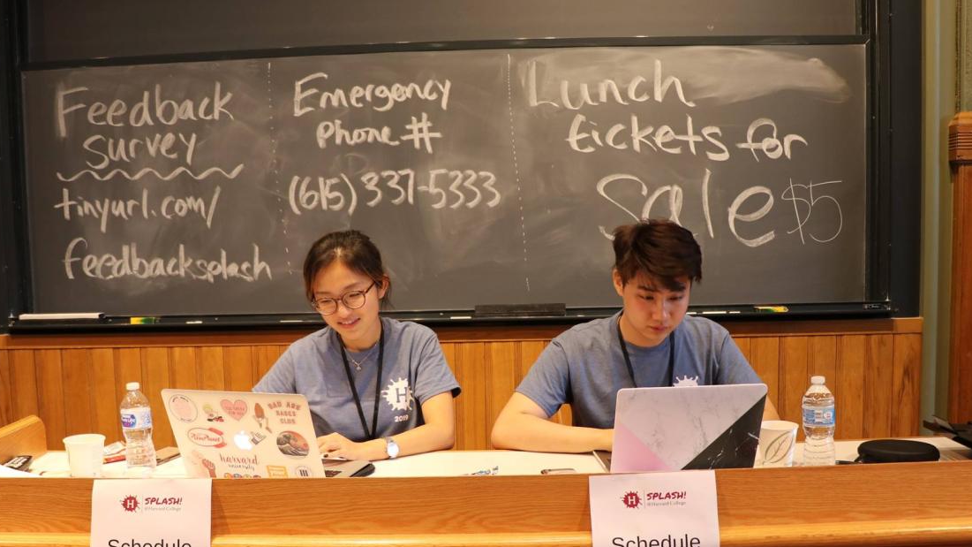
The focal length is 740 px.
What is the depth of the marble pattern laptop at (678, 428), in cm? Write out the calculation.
Edge pixels: (613, 430), (760, 427)
Actual size: about 22.4 cm
Size in the image = sqrt((760 - 613)^2 + (430 - 427)^2) = 147 px
Distance from the camera = focal length * actual size / size in the image = 740 * 22.4 / 147 = 112.8 cm
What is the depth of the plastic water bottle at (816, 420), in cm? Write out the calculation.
Edge pixels: (818, 375), (818, 465)
Actual size: about 17.6 cm
Size in the image = 465 - 375 = 90 px
Distance from the camera = focal length * actual size / size in the image = 740 * 17.6 / 90 = 144.7 cm
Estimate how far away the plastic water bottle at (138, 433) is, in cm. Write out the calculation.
Edge pixels: (132, 381), (142, 473)
Actual size: about 18.5 cm
Size in the image = sqrt((142 - 132)^2 + (473 - 381)^2) = 93 px
Distance from the camera = focal length * actual size / size in the image = 740 * 18.5 / 93 = 147.2 cm
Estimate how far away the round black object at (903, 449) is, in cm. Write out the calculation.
Edge pixels: (857, 453), (939, 450)
Actual size: about 15.5 cm
Size in the image = sqrt((939 - 857)^2 + (453 - 450)^2) = 82 px
Distance from the camera = focal length * actual size / size in the image = 740 * 15.5 / 82 = 139.9 cm
